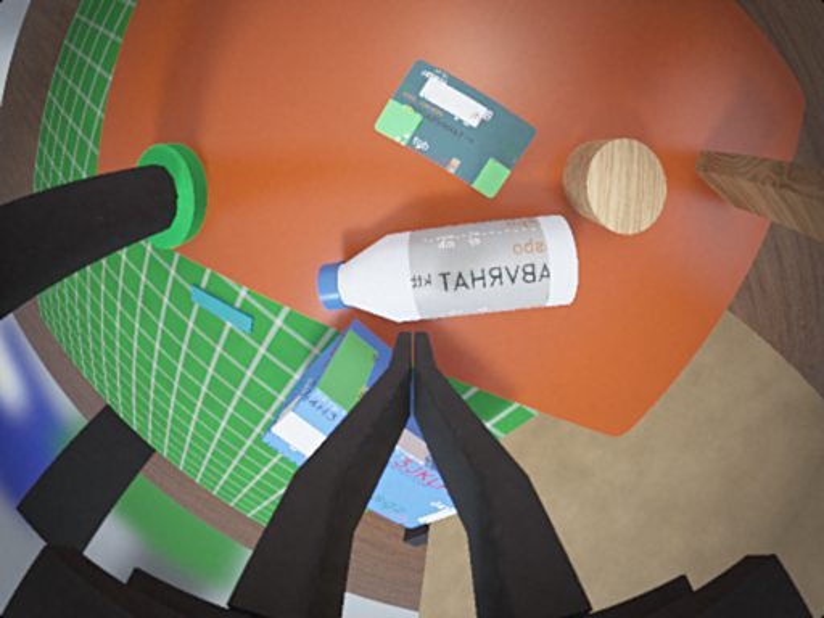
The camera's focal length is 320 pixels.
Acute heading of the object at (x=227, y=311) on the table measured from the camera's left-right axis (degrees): 25
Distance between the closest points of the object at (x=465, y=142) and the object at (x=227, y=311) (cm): 18.0
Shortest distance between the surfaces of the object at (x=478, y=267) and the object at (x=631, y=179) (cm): 1.5
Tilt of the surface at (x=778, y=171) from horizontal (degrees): 90
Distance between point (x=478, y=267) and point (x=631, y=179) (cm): 10.0
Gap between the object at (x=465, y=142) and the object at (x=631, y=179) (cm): 2.5
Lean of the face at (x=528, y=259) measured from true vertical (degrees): 68
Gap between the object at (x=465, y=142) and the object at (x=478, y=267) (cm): 1.9
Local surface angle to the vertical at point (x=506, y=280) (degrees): 89
